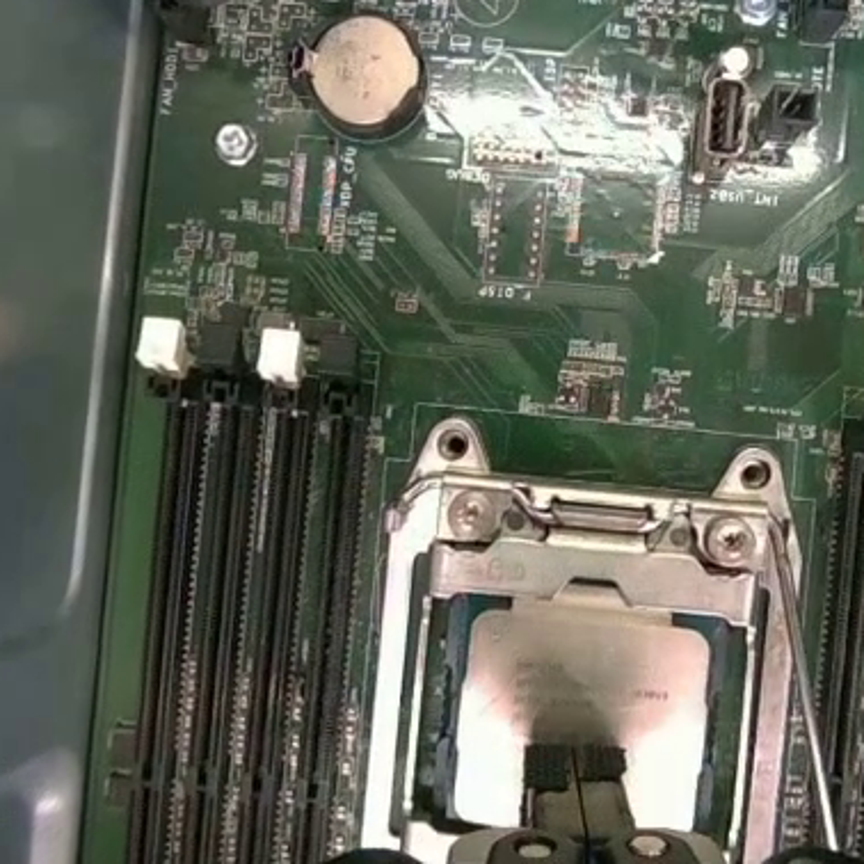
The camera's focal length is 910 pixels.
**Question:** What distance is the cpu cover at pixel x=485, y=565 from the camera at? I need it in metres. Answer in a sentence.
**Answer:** Measured from the camera, the cpu cover at pixel x=485, y=565 is 0.161 m away.

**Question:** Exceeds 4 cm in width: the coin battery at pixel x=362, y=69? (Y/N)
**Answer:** N.

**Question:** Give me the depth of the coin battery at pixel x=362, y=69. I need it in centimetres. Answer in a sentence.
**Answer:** The z-distance from the camera to the coin battery at pixel x=362, y=69 is 16.4 cm.

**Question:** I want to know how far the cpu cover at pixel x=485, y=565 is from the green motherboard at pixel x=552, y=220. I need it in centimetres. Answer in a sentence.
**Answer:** Between the cpu cover at pixel x=485, y=565 and the green motherboard at pixel x=552, y=220, the distance is 6.5 cm.

